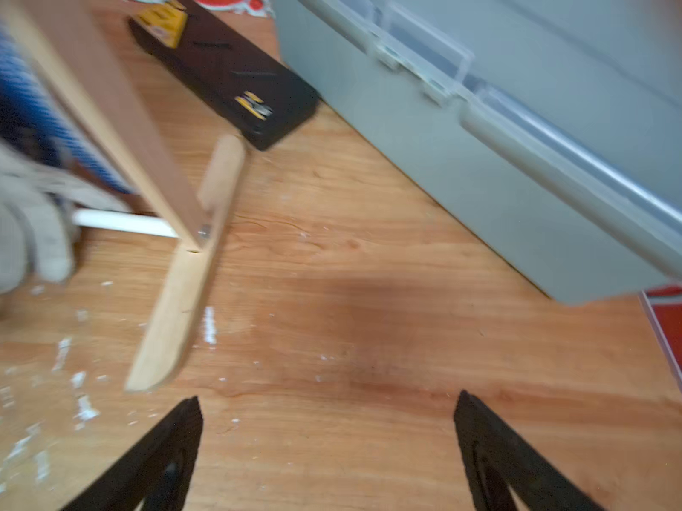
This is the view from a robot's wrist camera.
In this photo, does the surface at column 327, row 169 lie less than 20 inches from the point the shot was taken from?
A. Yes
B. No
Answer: A.
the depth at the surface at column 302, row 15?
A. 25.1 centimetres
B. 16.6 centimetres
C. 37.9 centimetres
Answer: A.
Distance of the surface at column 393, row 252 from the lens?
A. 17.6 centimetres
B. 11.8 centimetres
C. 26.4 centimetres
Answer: C.
